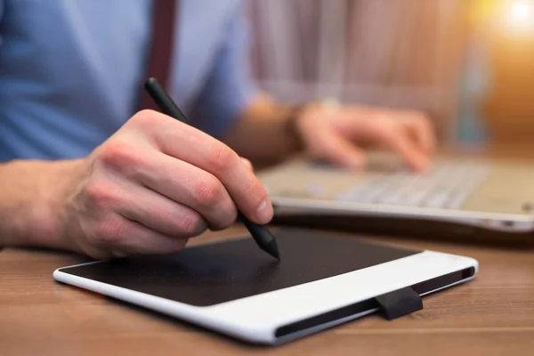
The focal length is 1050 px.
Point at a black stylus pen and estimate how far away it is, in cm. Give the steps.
Pixel: (178, 115)
Edge pixels: (148, 79), (278, 259)
Apparent size = √((278 − 148)² + (259 − 79)²) = 222 px
Physical size ≈ 15.4 cm
Depth = focal length × physical size / apparent size = 1050 × 15.4 / 222 = 72.8 cm
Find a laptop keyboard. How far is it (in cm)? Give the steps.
Pixel: (421, 188)
Edge pixels: (335, 197), (483, 179)
Apparent size = √((483 − 335)² + (197 − 179)²) = 149 px
Physical size ≈ 13.5 cm
Depth = focal length × physical size / apparent size = 1050 × 13.5 / 149 = 95.1 cm
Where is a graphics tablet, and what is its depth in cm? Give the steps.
Pixel: (274, 286)
Edge pixels: (57, 279), (473, 275)
Apparent size = √((473 − 57)² + (279 − 275)²) = 416 px
Physical size ≈ 25.6 cm
Depth = focal length × physical size / apparent size = 1050 × 25.6 / 416 = 64.6 cm
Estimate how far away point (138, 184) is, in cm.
68.7
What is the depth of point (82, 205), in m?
0.72
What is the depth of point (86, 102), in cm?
112.9
